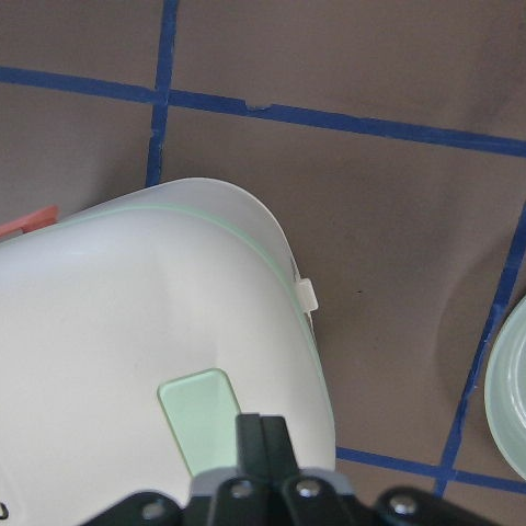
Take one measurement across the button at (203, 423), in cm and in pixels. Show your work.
Physical size ≈ 2.6 cm
Endpoints: (172, 434), (239, 411)
Size in pixels = √((239 - 172)² + (434 - 411)²) = 71 px
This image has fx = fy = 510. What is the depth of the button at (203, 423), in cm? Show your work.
Depth = focal length × physical size / size in pixels = 510 × 2.6 / 71 = 18.7 cm
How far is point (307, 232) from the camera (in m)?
0.341
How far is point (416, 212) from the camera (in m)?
0.329
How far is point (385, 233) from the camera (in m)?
0.335
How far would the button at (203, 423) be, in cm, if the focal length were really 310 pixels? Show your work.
Depth = focal length × physical size / size in pixels = 310 × 2.6 / 71 = 11.4 cm
